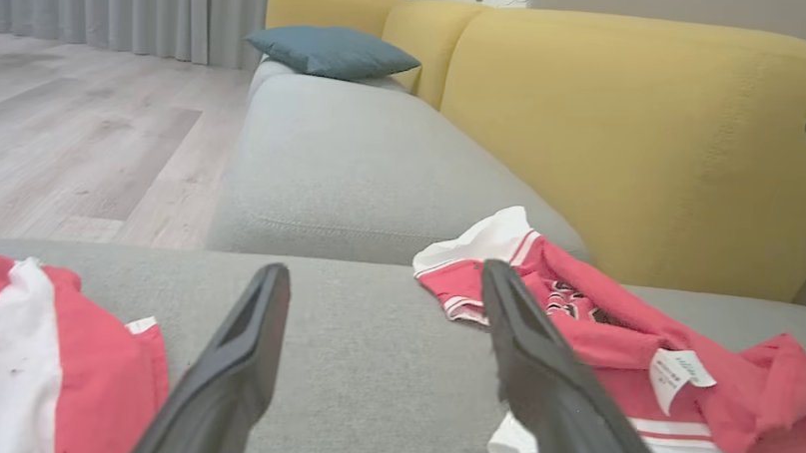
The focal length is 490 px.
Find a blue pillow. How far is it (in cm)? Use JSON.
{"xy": [333, 50], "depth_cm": 163.3}
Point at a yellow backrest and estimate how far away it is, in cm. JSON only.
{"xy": [640, 123], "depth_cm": 72.7}
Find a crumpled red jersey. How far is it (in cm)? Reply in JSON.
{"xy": [741, 413], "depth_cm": 27.7}
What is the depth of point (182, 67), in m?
3.149
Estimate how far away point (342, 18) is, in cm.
265.3
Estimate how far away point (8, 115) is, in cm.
172.9
